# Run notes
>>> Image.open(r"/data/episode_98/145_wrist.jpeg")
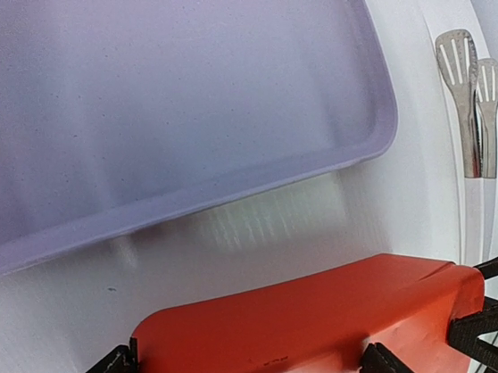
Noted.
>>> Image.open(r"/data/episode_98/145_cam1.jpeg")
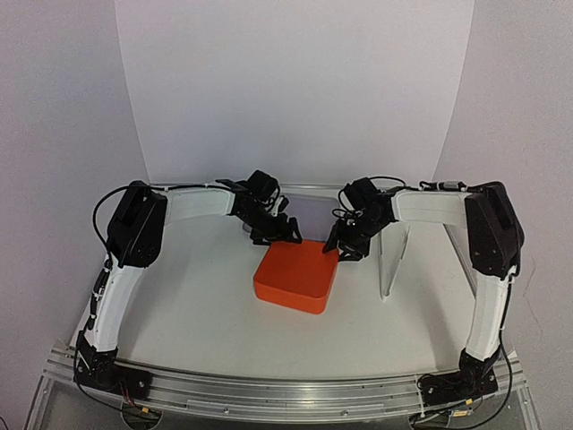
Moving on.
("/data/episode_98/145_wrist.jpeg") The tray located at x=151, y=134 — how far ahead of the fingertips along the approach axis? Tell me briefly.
5.7 cm forward.
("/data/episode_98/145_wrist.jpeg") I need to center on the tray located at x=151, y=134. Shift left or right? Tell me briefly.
For the tray located at x=151, y=134, it's left.
